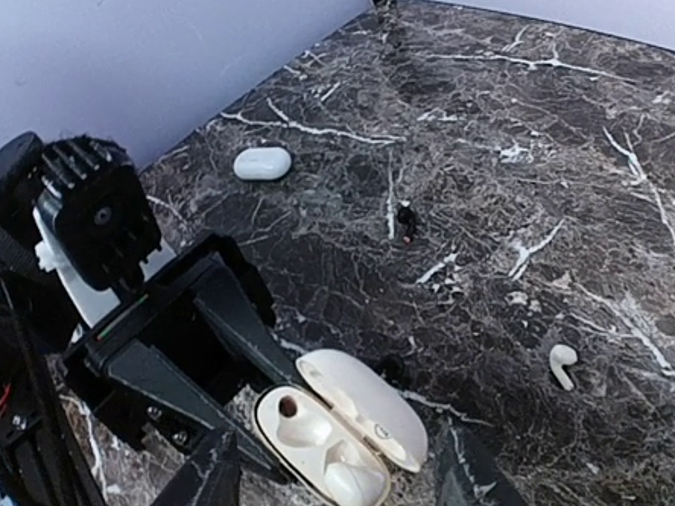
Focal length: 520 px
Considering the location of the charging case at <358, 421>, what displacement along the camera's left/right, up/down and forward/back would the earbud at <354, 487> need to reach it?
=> 0.1 centimeters to the right, 1.7 centimeters up, 1.3 centimeters forward
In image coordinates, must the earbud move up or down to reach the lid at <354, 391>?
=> up
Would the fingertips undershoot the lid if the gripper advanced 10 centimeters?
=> no
